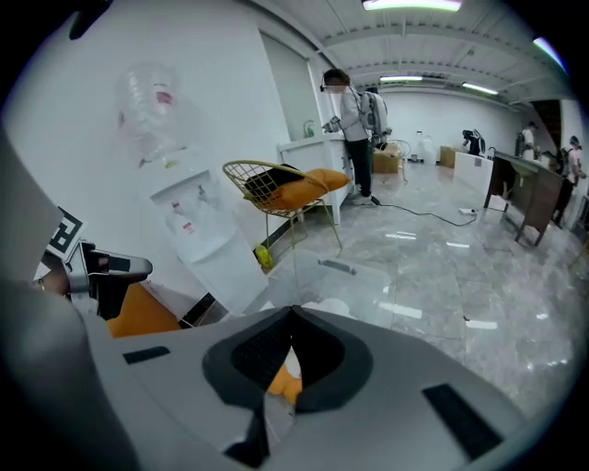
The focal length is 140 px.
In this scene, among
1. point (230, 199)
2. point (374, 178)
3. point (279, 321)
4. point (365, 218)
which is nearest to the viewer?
point (279, 321)

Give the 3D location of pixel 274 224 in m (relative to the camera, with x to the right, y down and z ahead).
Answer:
(-0.191, -0.127, 1.267)

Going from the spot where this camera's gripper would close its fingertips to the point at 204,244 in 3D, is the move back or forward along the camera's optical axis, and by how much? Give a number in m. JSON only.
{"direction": "forward", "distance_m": 0.423}

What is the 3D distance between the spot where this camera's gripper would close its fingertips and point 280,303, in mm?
564

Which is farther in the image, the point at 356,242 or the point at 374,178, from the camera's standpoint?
the point at 374,178

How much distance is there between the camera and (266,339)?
0.073 m

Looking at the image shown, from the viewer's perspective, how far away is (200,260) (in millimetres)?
498

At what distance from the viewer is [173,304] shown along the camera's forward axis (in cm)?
60.6

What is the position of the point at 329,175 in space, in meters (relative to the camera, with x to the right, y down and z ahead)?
(0.154, -0.284, 0.579)

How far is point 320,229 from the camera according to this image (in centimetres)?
129.3

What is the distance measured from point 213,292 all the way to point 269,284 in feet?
0.899

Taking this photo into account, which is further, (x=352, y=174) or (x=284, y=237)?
(x=352, y=174)

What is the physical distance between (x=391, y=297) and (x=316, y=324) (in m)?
0.756

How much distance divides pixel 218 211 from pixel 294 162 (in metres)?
0.893

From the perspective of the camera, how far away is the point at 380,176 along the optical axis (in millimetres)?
2489

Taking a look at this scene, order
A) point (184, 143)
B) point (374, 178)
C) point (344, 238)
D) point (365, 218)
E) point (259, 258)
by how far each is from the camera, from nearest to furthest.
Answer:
point (184, 143)
point (259, 258)
point (344, 238)
point (365, 218)
point (374, 178)

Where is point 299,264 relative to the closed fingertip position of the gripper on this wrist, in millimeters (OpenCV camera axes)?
(27, 73, 565)

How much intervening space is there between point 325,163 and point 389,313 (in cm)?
111.0

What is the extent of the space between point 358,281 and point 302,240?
74.1 cm

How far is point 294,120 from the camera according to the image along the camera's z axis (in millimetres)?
1328

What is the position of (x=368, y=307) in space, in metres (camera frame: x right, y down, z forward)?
(0.307, 0.290, 0.509)

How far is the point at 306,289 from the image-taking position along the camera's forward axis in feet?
2.453

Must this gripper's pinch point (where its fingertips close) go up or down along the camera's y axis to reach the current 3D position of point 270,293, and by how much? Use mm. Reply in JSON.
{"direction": "down", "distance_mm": 182}

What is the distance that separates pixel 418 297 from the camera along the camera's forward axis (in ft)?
1.781

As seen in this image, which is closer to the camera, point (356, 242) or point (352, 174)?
point (356, 242)

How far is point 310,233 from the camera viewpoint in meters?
1.285

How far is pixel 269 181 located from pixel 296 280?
481 millimetres
